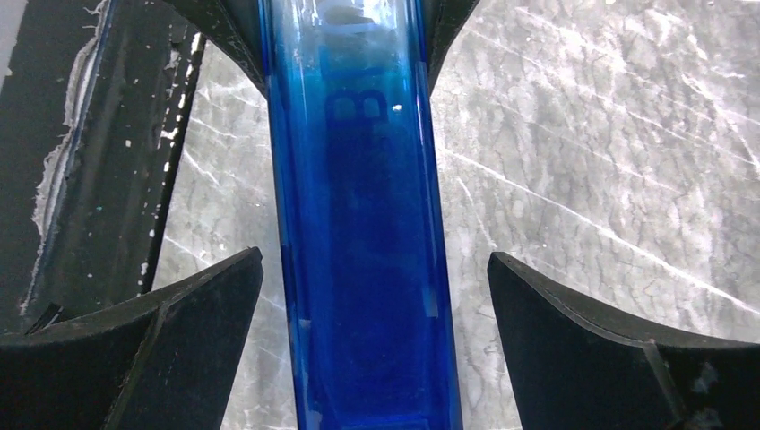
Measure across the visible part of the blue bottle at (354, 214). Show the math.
Real size ~ 5.4 cm
Opposite edges: (280, 222), (439, 207)
Size in pixels = sqrt((439 - 280)**2 + (222 - 207)**2) = 160 px
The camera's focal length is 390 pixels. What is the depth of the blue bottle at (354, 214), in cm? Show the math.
Distance = focal length * real size / size in pixels = 390 * 5.4 / 160 = 13.2 cm
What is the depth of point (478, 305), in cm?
21.7
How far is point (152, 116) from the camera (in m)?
0.241
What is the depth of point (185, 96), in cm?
24.3
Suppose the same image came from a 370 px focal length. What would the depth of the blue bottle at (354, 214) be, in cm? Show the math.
Distance = focal length * real size / size in pixels = 370 * 5.4 / 160 = 12.5 cm
